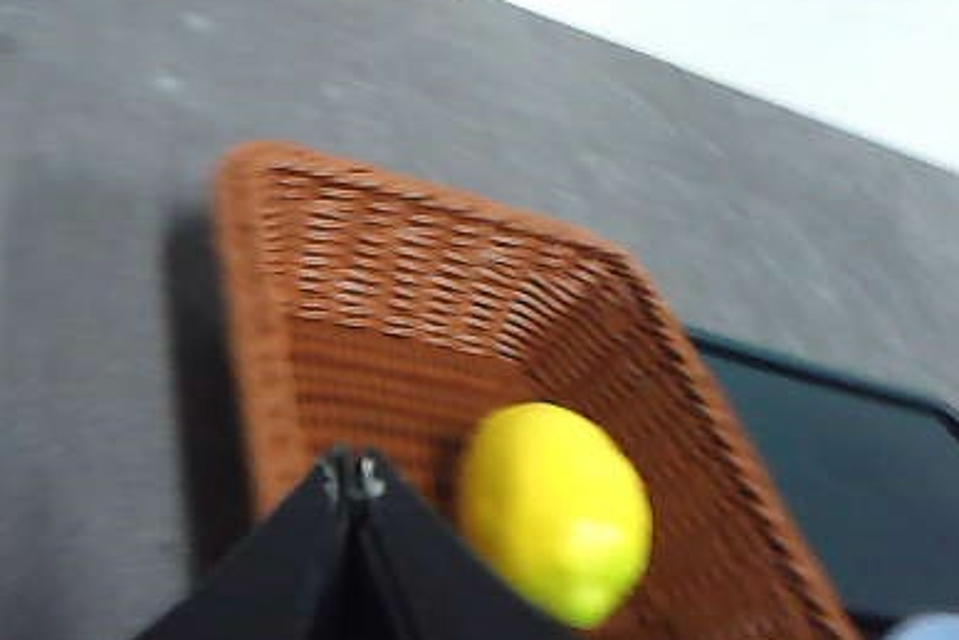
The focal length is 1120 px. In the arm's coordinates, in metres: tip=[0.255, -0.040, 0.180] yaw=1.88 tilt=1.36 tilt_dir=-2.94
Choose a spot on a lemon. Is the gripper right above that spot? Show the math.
Lemon: pixel (554, 510)
Going straight down, the gripper lands: below the picture
Offset right in the picture ≈ 0.117 m
Offset up in the picture ≈ 0.138 m
Picture right, in the arm's axes = (cos(yaw), sin(yaw)) = (cos(1.88), sin(1.88)) = (-0.304, 0.953)
Picture up, in the arm's axes = (-sin(yaw), cos(yaw)) = (-0.953, -0.304)
Move = offset right * picture right + offset up * picture up = 0.117 * (-0.304, 0.953) + 0.138 * (-0.953, -0.304) = (-0.167, 0.070) m
New position = tip + move = (0.255, -0.040) + (-0.167, 0.070) = (0.088, 0.030) m
Distance to move = sqrt((-0.167)^2 + 0.070^2) = 0.181 m
Lined up (within 0.02 m)? 0.181 >= 0.02, so no
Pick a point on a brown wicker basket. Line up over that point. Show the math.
Brown wicker basket: pixel (394, 295)
Going straight down, the gripper lands: below the picture
Offset right in the picture ≈ 0.082 m
Offset up in the picture ≈ 0.257 m
Picture right, in the arm's axes = (cos(yaw), sin(yaw)) = (cos(1.88), sin(1.88)) = (-0.304, 0.953)
Picture up, in the arm's axes = (-sin(yaw), cos(yaw)) = (-0.953, -0.304)
Move = offset right * picture right + offset up * picture up = 0.082 * (-0.304, 0.953) + 0.257 * (-0.953, -0.304) = (-0.270, 0.000) m
New position = tip + move = (0.255, -0.040) + (-0.270, 0.000) = (-0.015, -0.040) m
Distance to move = sqrt((-0.270)^2 + 0.000^2) = 0.270 m
Already lined up (within 0.02 m)? 0.270 >= 0.02, so no
